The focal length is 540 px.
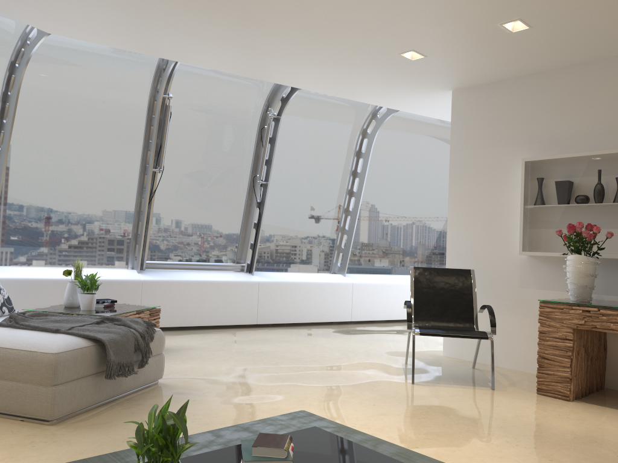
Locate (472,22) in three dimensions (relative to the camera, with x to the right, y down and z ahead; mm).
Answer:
(1271, -1633, 4167)

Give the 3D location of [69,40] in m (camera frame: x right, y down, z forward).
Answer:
(-2.51, -2.01, 5.60)

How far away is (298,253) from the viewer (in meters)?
8.01

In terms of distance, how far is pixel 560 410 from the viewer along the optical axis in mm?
3825

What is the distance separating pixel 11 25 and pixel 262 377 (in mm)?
4204

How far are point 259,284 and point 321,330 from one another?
3.44 ft

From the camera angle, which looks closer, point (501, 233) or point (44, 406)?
point (44, 406)

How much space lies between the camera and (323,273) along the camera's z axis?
8.33 metres

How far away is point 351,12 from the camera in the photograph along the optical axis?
4095 mm

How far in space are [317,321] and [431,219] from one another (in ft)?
9.34

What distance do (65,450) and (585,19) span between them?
14.7 feet

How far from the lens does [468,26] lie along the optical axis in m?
4.26

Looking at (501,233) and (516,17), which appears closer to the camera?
(516,17)

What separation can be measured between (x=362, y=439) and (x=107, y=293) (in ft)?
13.7

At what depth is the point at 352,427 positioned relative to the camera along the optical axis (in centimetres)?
325

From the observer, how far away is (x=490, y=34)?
14.4 feet

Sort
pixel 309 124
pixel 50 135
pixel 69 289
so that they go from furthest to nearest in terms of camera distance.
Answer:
pixel 309 124, pixel 50 135, pixel 69 289

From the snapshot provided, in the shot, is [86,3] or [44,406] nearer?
[44,406]

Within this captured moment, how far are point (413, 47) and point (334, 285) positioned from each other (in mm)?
3944

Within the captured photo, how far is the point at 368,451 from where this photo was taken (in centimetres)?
234

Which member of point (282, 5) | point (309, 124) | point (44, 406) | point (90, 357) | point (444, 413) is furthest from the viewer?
point (309, 124)

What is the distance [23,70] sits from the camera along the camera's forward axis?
17.9ft

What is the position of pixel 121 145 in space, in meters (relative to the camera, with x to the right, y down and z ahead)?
(-2.24, -1.03, 6.40)
